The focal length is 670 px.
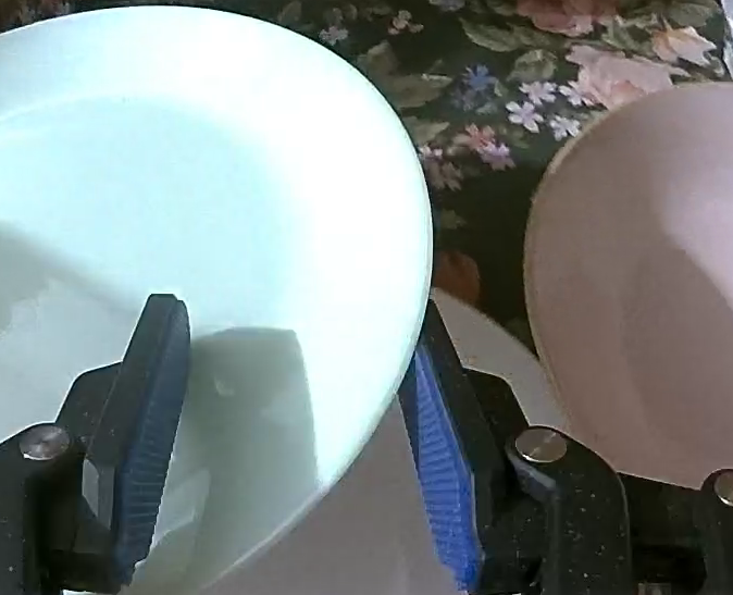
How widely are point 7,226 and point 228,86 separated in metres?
0.061

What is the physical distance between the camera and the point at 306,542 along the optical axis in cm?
19.2

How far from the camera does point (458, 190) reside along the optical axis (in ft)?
0.839

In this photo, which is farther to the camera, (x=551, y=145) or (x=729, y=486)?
(x=551, y=145)

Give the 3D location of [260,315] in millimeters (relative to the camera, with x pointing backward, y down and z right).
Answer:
(-126, 4, -20)

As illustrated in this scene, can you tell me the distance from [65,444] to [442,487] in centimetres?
5.0

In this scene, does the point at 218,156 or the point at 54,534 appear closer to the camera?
the point at 54,534

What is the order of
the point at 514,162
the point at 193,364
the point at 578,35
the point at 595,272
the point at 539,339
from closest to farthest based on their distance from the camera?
1. the point at 193,364
2. the point at 539,339
3. the point at 595,272
4. the point at 514,162
5. the point at 578,35

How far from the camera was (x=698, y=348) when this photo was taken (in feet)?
0.669

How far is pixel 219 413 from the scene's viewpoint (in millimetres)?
123

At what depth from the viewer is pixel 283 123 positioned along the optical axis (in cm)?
13.3

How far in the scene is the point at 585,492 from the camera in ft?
0.251

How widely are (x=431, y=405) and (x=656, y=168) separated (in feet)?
0.480

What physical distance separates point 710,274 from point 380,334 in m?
0.152

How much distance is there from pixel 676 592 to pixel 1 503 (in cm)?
8.0

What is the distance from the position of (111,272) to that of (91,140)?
0.106 ft

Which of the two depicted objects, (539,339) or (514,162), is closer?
(539,339)

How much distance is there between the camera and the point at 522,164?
258 millimetres

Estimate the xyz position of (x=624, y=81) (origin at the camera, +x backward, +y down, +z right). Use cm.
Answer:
(-27.2, -9.0, 11.7)

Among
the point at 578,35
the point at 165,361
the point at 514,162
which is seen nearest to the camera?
the point at 165,361

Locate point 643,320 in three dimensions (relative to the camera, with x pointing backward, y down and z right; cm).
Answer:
(-20.8, 1.1, 9.0)

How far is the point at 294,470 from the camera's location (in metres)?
0.113

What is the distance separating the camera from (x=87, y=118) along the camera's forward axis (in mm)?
141
